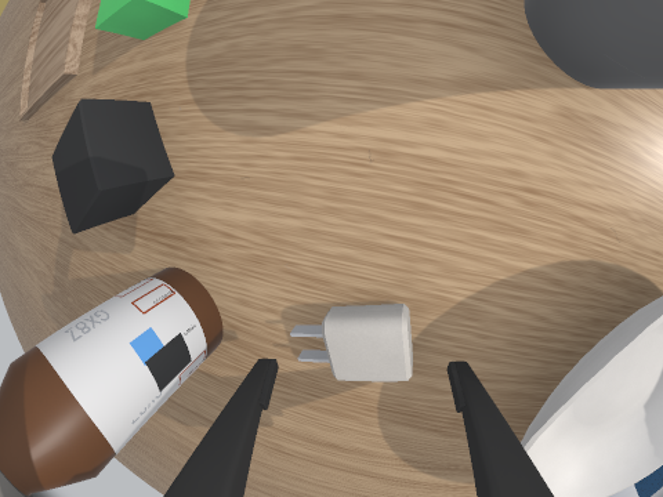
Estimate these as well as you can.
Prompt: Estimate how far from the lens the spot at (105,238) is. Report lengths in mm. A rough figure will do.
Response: 151 mm.

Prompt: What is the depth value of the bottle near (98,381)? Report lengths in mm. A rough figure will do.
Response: 69 mm.

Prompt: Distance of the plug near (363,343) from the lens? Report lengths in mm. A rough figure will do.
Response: 96 mm.

